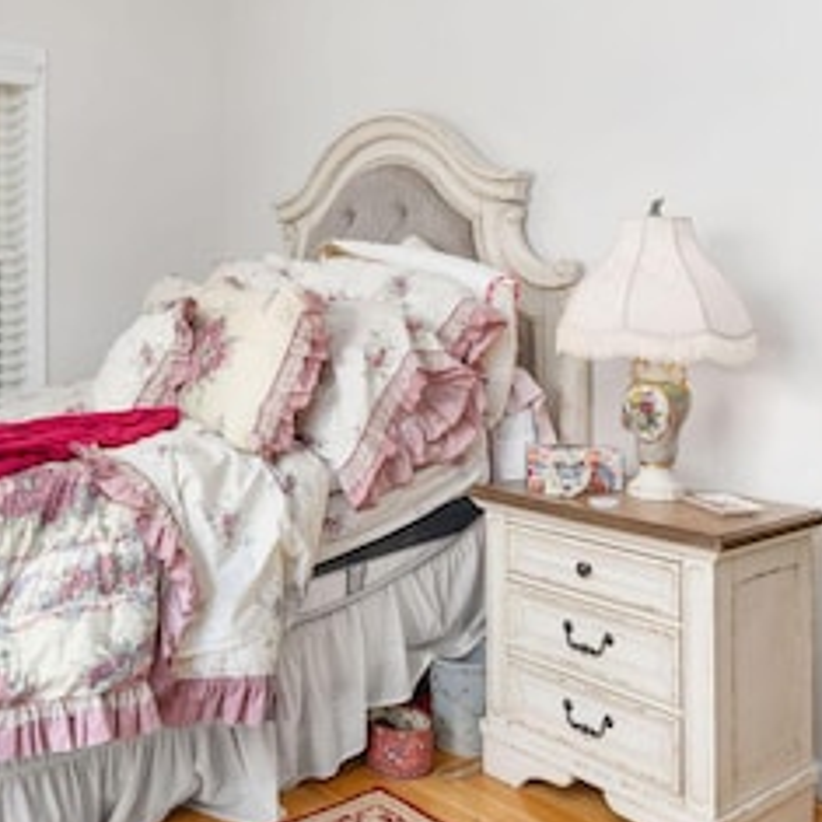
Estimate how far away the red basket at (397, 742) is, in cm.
256.1
